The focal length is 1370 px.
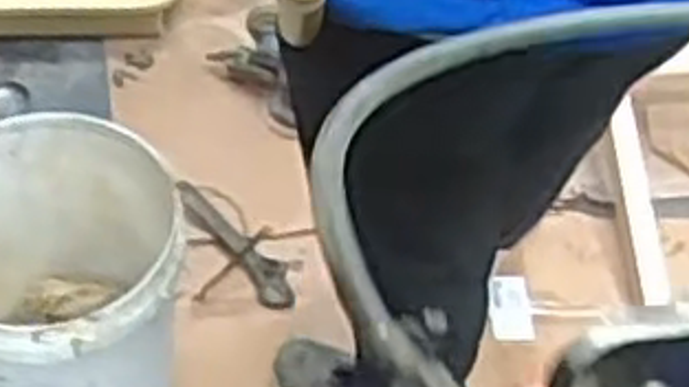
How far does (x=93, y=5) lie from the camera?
2.178m

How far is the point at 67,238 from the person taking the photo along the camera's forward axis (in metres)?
1.780

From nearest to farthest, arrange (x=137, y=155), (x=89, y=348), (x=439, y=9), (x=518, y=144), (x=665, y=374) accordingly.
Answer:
(x=665, y=374), (x=439, y=9), (x=518, y=144), (x=89, y=348), (x=137, y=155)

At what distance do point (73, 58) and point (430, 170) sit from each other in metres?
1.123

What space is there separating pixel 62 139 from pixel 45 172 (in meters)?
0.110

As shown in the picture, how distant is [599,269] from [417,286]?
2.271 ft

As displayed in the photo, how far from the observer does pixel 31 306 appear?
5.816 ft

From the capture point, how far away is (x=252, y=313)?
188.6 cm

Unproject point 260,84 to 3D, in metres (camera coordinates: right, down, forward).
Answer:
(-0.128, -0.168, 2.111)

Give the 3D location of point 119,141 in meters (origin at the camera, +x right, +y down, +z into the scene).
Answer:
(-0.264, -0.061, 1.601)

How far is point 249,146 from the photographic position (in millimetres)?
2039

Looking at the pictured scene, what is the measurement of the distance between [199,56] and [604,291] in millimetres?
750

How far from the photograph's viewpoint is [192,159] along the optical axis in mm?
2011

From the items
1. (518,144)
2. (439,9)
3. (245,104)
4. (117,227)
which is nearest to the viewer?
(439,9)

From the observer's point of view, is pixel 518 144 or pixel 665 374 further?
pixel 518 144

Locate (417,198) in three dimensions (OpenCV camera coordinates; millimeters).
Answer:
(64, 5, 1249)

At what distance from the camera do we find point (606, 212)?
78.67 inches

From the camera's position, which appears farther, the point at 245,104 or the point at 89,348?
the point at 245,104

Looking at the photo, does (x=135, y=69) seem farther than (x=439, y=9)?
Yes

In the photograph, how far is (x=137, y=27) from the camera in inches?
86.96

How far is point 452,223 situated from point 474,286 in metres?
0.099

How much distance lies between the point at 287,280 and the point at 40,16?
0.654 m

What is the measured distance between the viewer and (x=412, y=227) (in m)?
1.276
